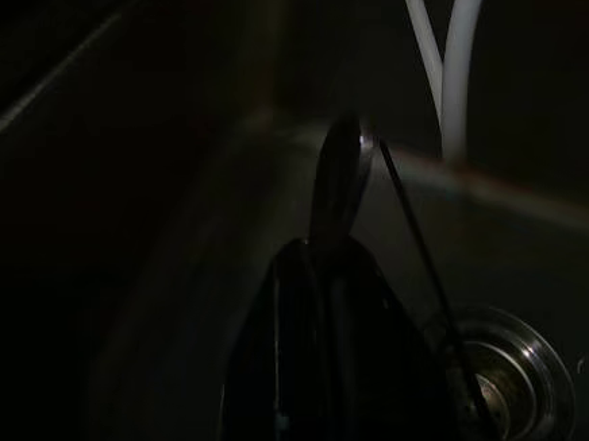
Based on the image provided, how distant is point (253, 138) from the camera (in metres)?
0.417

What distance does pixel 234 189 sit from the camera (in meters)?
0.396

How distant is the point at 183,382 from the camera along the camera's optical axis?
320 millimetres

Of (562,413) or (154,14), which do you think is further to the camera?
(562,413)

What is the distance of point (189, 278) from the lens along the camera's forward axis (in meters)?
0.352

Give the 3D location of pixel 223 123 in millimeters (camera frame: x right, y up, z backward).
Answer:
(-53, 72, -394)

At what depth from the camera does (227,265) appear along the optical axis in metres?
0.365

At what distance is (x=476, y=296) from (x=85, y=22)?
30.4 cm

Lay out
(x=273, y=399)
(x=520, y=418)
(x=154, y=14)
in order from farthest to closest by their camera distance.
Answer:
(x=520, y=418) > (x=154, y=14) > (x=273, y=399)

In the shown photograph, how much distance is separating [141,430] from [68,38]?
20.7cm

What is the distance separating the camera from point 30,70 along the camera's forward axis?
0.194m

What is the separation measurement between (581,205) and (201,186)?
0.285 metres

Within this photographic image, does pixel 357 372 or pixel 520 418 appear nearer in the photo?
pixel 357 372

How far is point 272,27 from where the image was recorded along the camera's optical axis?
1.183 ft

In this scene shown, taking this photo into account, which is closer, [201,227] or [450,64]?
[450,64]

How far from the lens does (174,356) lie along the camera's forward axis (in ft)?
1.067

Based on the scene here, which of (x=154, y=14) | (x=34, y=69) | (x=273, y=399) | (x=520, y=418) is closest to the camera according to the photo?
(x=273, y=399)

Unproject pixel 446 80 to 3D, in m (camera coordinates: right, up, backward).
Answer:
(0.064, 0.060, -0.229)

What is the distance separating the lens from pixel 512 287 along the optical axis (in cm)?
39.4

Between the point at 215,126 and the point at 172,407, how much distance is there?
189 mm

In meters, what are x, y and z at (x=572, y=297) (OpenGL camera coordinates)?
(0.194, -0.053, -0.395)

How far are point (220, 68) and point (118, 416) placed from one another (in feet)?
0.730

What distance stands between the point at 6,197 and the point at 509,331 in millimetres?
320
